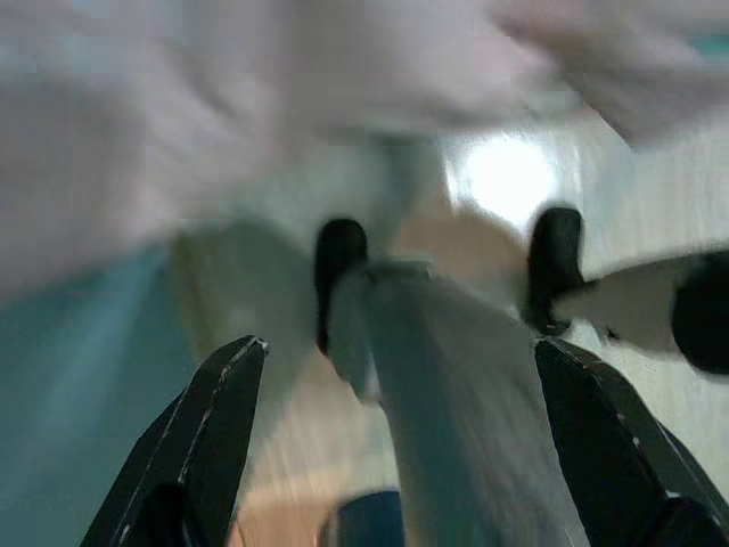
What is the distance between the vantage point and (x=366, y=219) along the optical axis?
0.619 meters

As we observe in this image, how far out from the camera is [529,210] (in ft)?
2.120

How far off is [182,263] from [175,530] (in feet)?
1.860

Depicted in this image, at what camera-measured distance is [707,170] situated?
649mm

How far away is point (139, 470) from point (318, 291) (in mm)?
547

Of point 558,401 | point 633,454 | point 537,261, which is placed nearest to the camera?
point 633,454

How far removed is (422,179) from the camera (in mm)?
620

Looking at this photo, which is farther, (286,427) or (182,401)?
(286,427)

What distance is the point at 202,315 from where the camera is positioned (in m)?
0.623

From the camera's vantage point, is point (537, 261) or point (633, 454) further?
point (537, 261)

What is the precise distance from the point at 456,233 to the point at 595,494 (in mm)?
566

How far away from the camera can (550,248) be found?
57.5 centimetres

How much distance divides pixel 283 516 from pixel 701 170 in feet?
2.558

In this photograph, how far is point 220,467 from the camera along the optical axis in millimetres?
81

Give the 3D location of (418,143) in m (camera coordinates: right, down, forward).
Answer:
(0.066, -0.169, 0.607)

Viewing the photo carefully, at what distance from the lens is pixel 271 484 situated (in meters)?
0.677

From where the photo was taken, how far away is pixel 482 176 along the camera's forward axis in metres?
0.629

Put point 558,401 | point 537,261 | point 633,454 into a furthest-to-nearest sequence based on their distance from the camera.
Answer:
point 537,261
point 558,401
point 633,454

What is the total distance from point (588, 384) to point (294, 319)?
0.559m

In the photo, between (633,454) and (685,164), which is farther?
(685,164)

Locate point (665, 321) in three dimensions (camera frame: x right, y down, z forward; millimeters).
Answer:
(244, 41, 378)

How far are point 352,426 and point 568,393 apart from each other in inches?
23.86

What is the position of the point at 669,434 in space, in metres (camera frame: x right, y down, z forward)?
(0.052, 0.028, 0.079)
